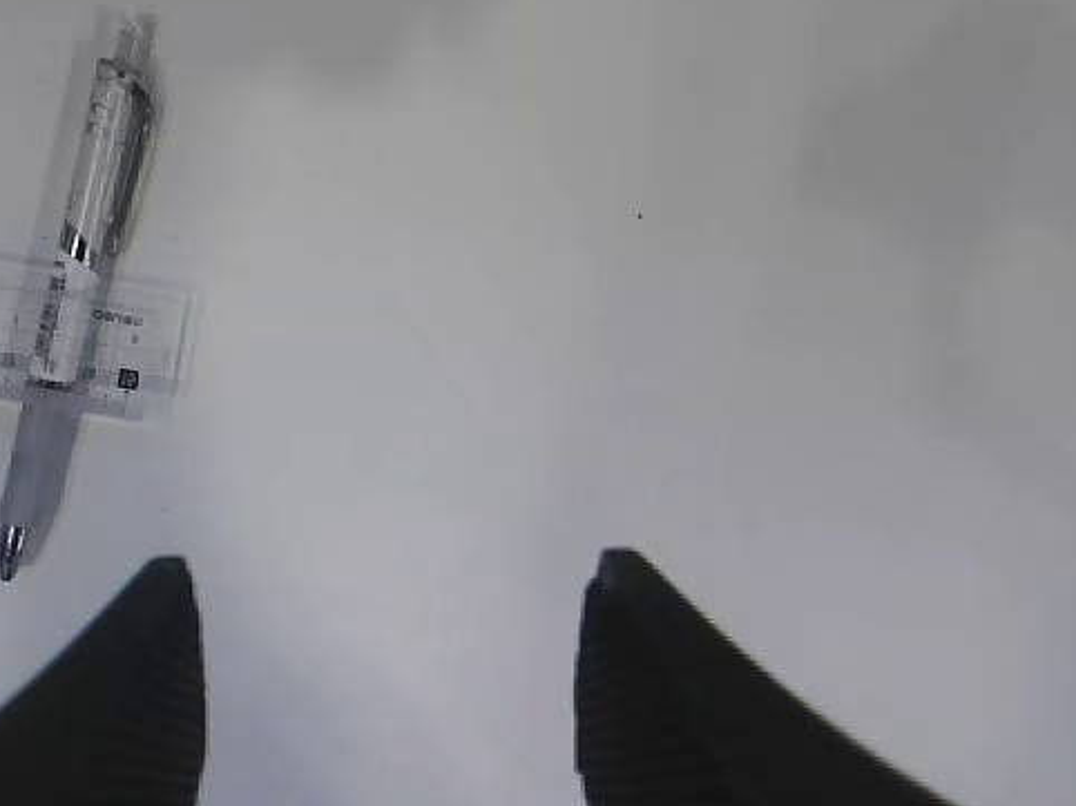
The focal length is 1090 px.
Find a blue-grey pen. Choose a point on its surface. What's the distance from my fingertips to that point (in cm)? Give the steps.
Where the fingertips would meet: at (387, 585), depth: about 12.1 cm
Blue-grey pen: at (121, 108), depth: about 28.0 cm
Forward = object depth - fingertip depth = 28.0 - 12.1 = 15.9 cm
Right of the fingertips: about -6.9 cm
Down from the fingertips: about -8.8 cm
Total distance = sqrt(forward^2 + right^2 + down^2) = sqrt(15.9^2 + (-6.9)^2 + (-8.8)^2) = 19.4 cm
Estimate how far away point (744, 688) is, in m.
0.088
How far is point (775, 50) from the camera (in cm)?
30.4
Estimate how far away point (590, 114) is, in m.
0.302
